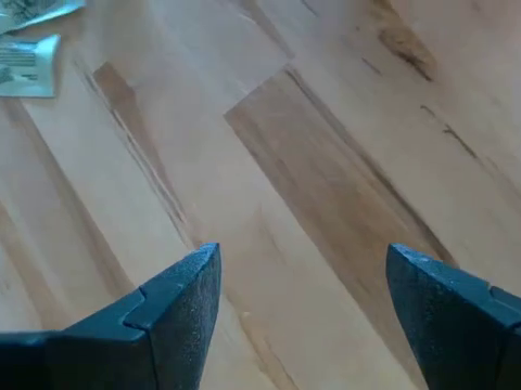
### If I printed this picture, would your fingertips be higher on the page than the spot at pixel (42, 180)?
No.

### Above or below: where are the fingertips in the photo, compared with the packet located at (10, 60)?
The fingertips appear below the packet located at (10, 60) in the photo.

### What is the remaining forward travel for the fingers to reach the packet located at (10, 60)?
Looks like 11.1 cm.

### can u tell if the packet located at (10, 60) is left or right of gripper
Left for the packet located at (10, 60).

